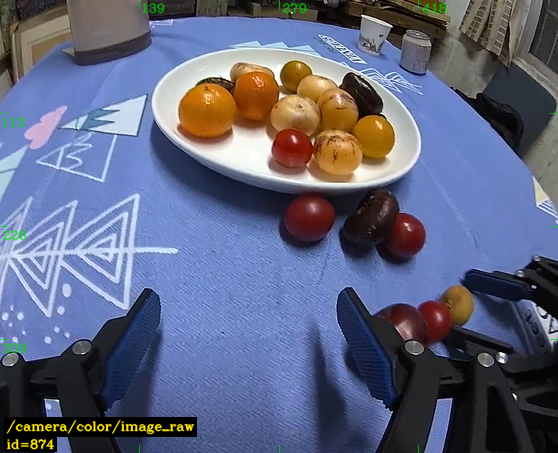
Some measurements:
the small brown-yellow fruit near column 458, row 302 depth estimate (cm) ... 15
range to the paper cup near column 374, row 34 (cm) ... 46
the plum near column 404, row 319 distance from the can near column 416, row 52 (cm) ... 56
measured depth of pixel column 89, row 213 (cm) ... 16
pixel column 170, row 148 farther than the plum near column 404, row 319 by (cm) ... 9
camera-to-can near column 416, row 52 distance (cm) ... 44
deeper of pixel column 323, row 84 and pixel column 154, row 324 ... pixel column 323, row 84
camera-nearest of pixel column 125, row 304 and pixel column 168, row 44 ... pixel column 125, row 304
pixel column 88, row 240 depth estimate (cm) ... 15
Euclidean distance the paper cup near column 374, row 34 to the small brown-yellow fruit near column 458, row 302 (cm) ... 57
